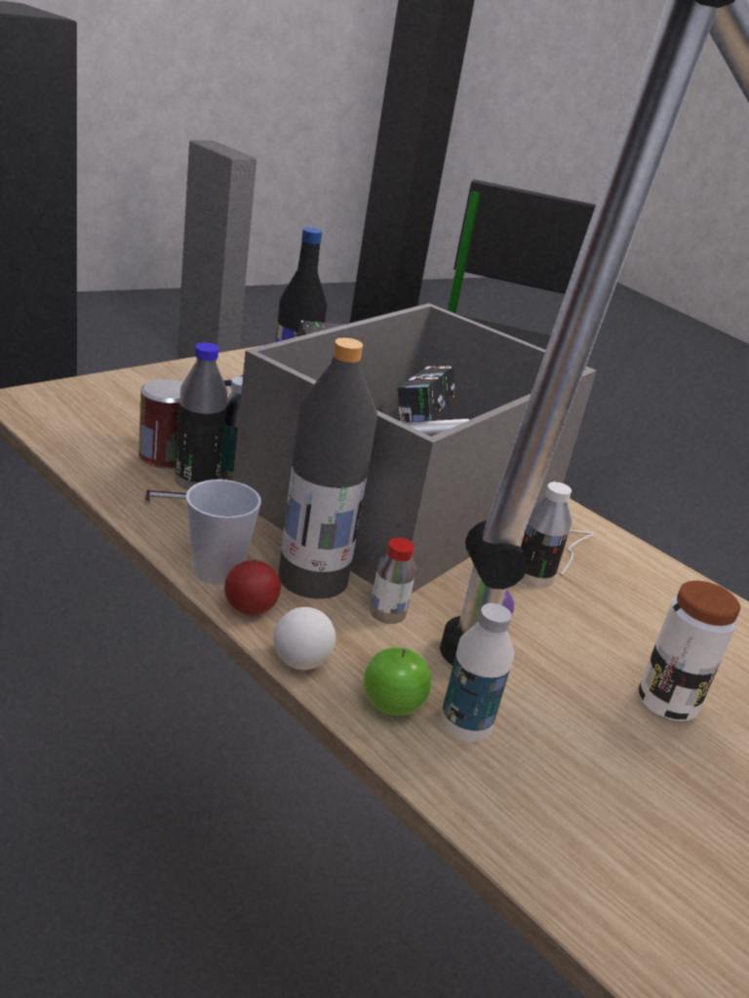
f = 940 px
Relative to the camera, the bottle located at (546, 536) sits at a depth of one hundred nineteen centimetres.
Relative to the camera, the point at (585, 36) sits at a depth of four hundred fifty centimetres.
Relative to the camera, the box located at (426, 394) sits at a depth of one hundred twenty centimetres.
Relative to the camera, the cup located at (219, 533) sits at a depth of one hundred eight centimetres.
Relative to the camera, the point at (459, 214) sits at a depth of four hundred sixty-three centimetres.
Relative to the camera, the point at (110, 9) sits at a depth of three hundred thirty-four centimetres.
